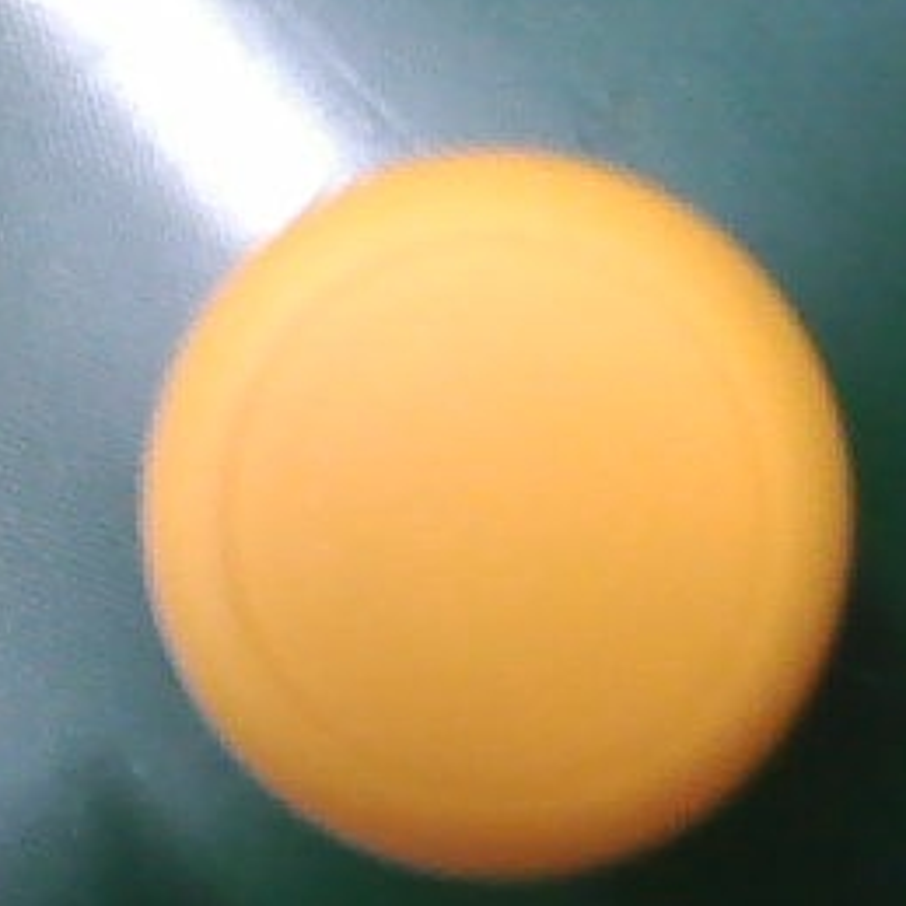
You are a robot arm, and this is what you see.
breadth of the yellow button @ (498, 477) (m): 0.047
